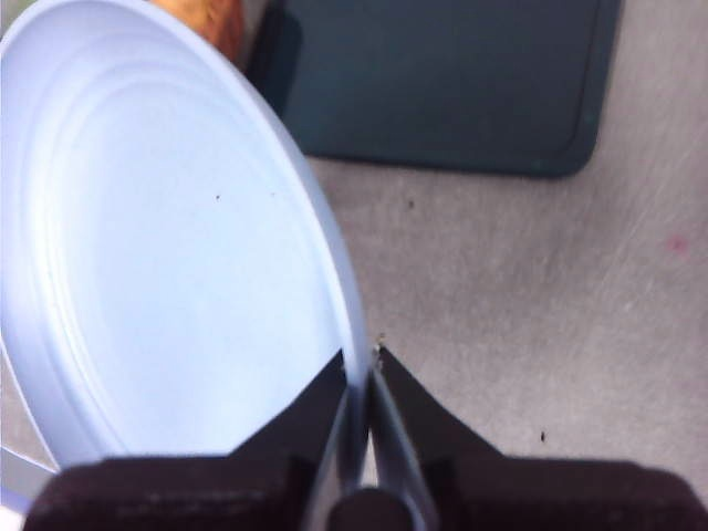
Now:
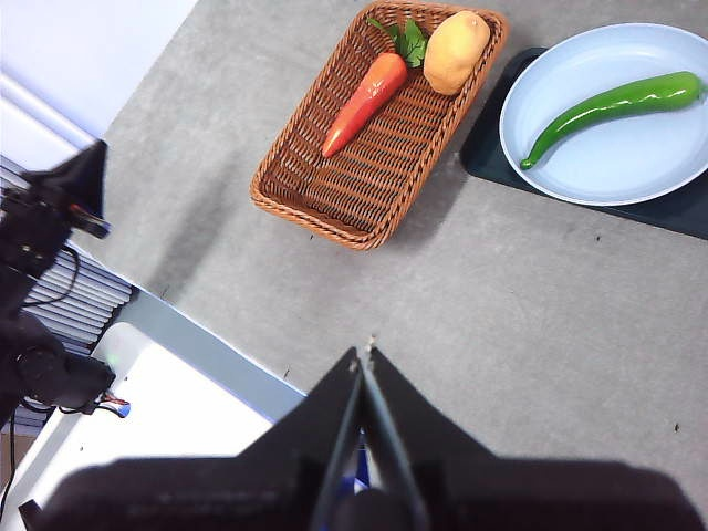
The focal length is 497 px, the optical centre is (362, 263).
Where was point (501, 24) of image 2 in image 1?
out of view
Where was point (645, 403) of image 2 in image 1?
[500, 410]
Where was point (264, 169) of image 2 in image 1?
out of view
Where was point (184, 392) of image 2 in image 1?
out of view
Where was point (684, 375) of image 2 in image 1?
[538, 363]
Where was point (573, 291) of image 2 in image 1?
[395, 281]
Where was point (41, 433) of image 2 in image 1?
out of view
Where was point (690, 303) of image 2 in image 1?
[530, 267]
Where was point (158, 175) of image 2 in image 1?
out of view
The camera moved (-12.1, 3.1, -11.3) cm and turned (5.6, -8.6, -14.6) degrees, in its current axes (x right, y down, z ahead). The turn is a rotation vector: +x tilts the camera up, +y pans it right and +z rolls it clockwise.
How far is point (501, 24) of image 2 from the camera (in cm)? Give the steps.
In image 1: out of view, so can't triangulate
Depth ≈ 50.5 cm
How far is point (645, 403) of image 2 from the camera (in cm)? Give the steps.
In image 1: (500, 410)
Lens distortion: small
With the camera's turn undone = (500, 410) rotated by (-5.6, 8.6, 14.6) degrees = (538, 516)
Parallax in y = 516 - 403 = 113 px
Pixels from centre = 516 - 263 = 253 px
Depth = (focal length * move down - pixels from centre * move ahead) / parallax = (497 * 3.1 - 253 * (-11.3)) / 113 = (1540.7 - (-2858.9)) / 113 = 4399.6 / 113 = 38.9 cm
